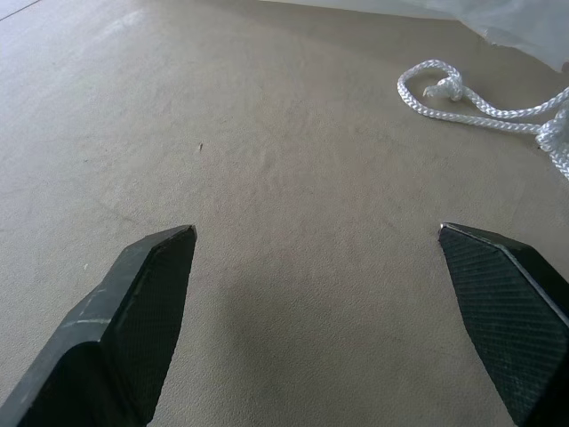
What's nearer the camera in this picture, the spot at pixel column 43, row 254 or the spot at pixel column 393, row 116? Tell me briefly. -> The spot at pixel column 43, row 254 is nearer.
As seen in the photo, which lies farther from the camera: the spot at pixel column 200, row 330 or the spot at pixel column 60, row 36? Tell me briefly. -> The spot at pixel column 60, row 36 lies farther out.
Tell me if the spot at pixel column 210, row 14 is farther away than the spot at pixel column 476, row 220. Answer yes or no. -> yes
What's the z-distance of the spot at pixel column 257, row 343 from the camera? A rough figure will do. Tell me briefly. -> Depth: 9cm.
